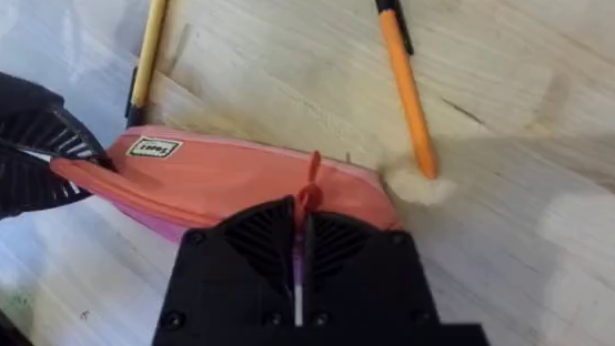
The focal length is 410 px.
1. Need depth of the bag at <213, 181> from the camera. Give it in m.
About 0.229 m
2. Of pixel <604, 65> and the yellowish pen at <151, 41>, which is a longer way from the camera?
The yellowish pen at <151, 41>
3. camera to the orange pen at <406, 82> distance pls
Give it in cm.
About 26.5 cm
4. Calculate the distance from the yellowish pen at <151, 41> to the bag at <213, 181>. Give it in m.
About 0.164 m
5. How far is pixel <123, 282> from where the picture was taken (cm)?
About 34.5 cm
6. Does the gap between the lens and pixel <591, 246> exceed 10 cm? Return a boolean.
True
